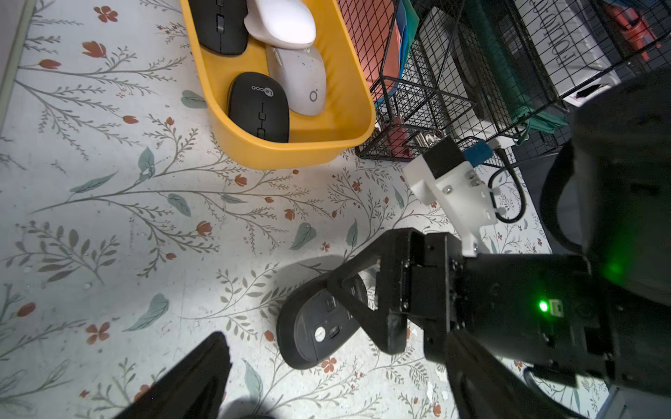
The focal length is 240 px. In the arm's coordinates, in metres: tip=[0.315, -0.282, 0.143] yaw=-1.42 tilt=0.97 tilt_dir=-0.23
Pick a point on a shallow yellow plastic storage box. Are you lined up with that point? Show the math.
Shallow yellow plastic storage box: at (362, 108)
Going straight down, the gripper lands at: (264, 328)
Offset right in the picture ≈ 0.065 m
Offset up in the picture ≈ 0.197 m
Picture right, in the arm's axes = (cos(yaw), sin(yaw)) = (cos(-1.42), sin(-1.42)) = (0.150, -0.989)
Picture up, in the arm's axes = (-sin(yaw), cos(yaw)) = (0.989, 0.150)
Move = offset right × picture right + offset up × picture up = 0.065 × (0.150, -0.989) + 0.197 × (0.989, 0.150) = (0.205, -0.035) m
Goal = tip + move = (0.315, -0.282) + (0.205, -0.035) = (0.520, -0.317) m
Length of the move = √(0.205² + (-0.035)²) = 0.208 m
Lined up (within 0.02 m)? 0.208 ≥ 0.02, so no
